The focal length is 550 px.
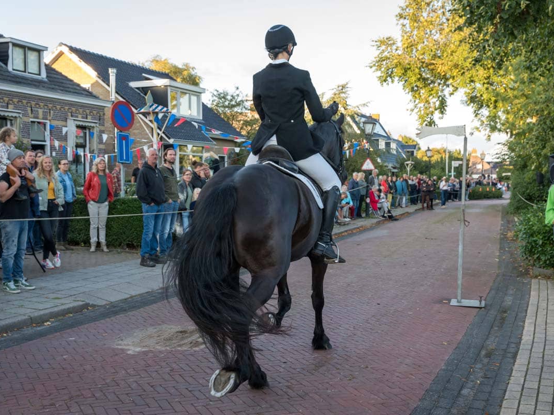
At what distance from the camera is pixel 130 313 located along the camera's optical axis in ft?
23.7

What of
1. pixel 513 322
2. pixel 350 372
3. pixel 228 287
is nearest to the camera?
pixel 228 287

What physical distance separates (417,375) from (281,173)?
217 cm

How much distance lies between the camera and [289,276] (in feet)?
32.5

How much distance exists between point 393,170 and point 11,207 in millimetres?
45839

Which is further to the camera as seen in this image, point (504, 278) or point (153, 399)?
point (504, 278)

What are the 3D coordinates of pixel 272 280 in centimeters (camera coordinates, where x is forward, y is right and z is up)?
(409, -3, -55)

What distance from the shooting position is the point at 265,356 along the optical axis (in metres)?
5.35

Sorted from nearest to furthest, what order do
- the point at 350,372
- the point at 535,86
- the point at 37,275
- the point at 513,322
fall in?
the point at 350,372 → the point at 513,322 → the point at 37,275 → the point at 535,86

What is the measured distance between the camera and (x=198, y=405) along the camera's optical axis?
4.13m

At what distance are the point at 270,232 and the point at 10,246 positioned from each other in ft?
17.7

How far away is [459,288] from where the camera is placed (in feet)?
25.5

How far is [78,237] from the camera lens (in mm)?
12810

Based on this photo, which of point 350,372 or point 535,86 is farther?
point 535,86

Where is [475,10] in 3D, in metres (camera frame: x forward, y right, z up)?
(8.94, 3.24, 3.22)

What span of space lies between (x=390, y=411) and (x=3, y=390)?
3.10 m

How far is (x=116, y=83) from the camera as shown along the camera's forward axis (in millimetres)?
32214

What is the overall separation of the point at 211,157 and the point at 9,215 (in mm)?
17531

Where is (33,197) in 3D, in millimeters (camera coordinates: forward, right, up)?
(9412, -4197, 174)

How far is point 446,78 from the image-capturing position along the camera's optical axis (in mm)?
28473

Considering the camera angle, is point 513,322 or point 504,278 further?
point 504,278

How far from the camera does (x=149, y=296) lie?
8.25 meters

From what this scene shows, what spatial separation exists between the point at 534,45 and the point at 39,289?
968 centimetres
